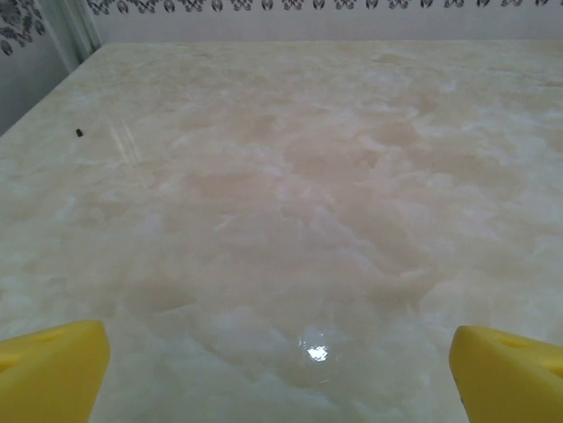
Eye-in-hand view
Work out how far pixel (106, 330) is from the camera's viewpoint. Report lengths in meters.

~0.180 m

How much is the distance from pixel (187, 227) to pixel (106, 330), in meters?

~0.076 m

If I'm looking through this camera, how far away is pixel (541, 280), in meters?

~0.187 m

